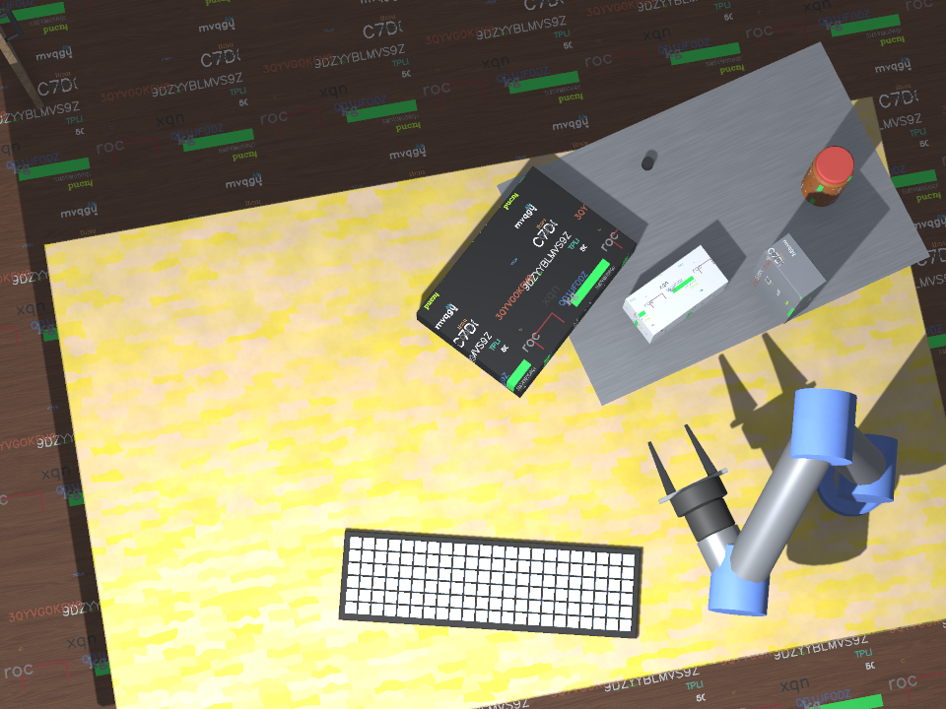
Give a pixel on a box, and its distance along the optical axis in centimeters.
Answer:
[526,282], 331.4 centimeters

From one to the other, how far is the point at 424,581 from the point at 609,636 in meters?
0.281

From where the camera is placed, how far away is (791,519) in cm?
293.1

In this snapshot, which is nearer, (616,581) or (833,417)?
(833,417)

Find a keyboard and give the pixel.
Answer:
[490,584]

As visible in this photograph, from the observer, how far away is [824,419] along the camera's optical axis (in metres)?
2.846

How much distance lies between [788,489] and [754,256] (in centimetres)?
57.4

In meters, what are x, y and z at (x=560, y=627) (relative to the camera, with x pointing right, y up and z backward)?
(0.127, -0.397, -3.259)

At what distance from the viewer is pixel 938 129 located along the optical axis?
4.337m

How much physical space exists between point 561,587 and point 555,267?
47.1 centimetres

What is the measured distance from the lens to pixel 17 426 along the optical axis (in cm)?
421.3

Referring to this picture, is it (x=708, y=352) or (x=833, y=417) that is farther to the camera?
(x=708, y=352)

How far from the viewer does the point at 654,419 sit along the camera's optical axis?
3332mm

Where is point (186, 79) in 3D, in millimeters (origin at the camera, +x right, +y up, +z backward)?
(-554, 533, -4343)

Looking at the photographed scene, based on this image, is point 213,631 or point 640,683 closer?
point 213,631

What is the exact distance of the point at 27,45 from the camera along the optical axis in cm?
435.3

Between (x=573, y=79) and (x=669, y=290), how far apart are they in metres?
1.142

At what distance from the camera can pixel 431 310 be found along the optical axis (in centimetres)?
330.5

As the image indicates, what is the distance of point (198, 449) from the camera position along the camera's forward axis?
3.318 m
